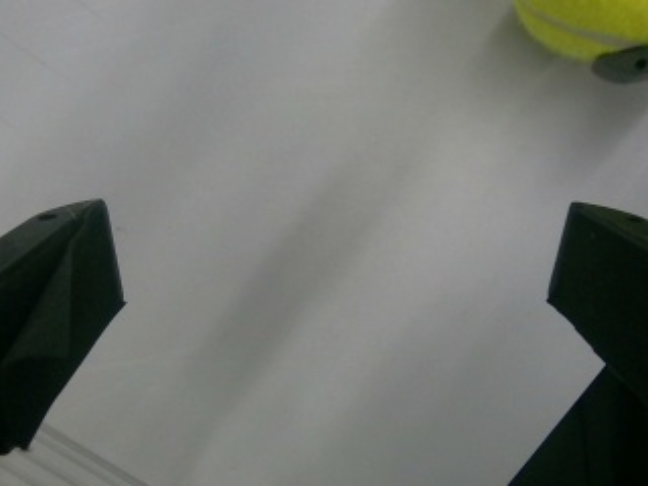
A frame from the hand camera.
Operator: Is the point at <561, 19> further away from the camera than the point at <511, 92>? Return JSON.
Robot: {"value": false}
Operator: Distance of the held ball near <616, 21> from the lens (centimeters)? Return JSON.
Robot: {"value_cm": 13.2}
Operator: Say the depth of the point at <438, 282>. Measure in centimeters. Return JSON.
Robot: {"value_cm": 20.4}
Operator: Tell me how far into the scene the point at <325, 63> sits, measured from the camera. Measure in centimeters. Return JSON.
Robot: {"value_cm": 19.1}
